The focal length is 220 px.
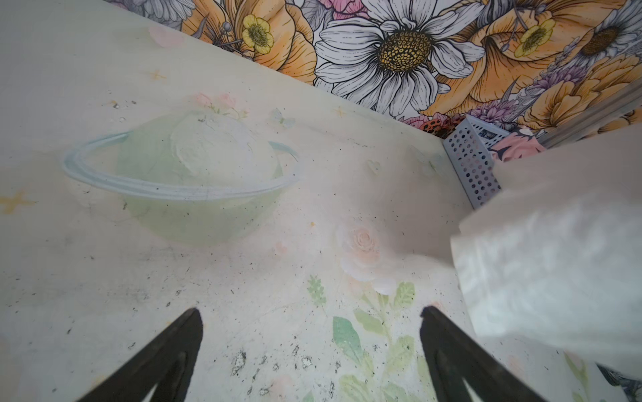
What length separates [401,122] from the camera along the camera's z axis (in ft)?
1.979

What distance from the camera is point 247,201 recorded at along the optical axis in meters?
0.297

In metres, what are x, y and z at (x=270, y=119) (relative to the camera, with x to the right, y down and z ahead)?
(-0.073, -0.119, 0.388)

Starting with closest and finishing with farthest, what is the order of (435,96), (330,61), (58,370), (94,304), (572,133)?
(58,370), (94,304), (330,61), (435,96), (572,133)

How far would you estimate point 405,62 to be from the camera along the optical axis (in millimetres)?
472

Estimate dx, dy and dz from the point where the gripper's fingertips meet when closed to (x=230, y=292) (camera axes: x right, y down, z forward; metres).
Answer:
(-0.087, 0.047, 0.145)

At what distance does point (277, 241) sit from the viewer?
287mm

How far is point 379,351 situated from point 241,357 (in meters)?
0.163

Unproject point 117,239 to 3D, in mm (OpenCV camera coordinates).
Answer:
(-192, 42, 221)

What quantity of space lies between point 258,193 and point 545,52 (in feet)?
2.104

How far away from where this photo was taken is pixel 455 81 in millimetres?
511

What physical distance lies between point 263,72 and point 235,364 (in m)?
0.436

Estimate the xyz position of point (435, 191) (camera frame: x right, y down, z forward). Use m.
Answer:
(0.266, -0.004, 0.490)

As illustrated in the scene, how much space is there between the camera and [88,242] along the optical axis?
211 mm

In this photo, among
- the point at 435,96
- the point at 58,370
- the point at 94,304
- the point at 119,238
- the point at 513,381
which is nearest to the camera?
the point at 513,381

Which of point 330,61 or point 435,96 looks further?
point 435,96

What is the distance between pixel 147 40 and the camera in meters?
0.358

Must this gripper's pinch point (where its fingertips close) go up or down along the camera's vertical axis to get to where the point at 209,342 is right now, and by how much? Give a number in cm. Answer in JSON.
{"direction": "down", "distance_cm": 8.0}

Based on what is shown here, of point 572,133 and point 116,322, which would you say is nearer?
point 116,322

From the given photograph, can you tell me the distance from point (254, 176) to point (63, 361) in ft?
0.759

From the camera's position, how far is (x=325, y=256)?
1.000 feet

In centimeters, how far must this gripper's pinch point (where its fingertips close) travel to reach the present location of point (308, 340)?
18.4

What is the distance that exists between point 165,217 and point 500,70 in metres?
0.683

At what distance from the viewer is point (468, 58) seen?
0.470 metres

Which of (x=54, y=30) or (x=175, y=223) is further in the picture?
(x=54, y=30)

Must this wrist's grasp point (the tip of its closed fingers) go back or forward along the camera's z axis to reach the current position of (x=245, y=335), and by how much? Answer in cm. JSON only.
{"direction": "forward", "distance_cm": 13.3}

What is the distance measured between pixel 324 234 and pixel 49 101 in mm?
356
